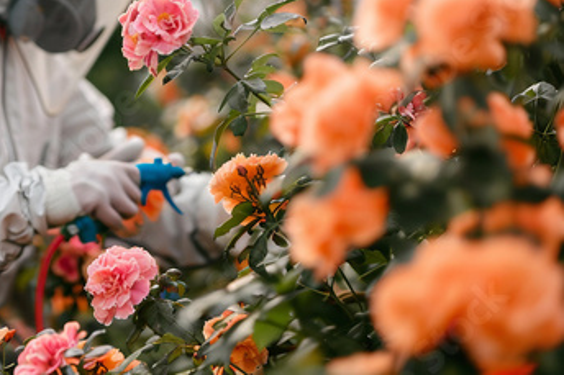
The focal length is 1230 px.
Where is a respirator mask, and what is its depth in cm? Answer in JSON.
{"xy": [56, 13], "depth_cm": 155.8}
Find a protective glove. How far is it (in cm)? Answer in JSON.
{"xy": [92, 192], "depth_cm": 139.9}
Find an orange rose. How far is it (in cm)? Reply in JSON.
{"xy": [332, 110], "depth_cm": 83.9}
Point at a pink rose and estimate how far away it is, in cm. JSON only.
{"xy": [156, 27], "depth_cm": 117.9}
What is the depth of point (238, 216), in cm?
114.1
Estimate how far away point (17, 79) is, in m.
1.593
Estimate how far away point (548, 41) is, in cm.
96.6
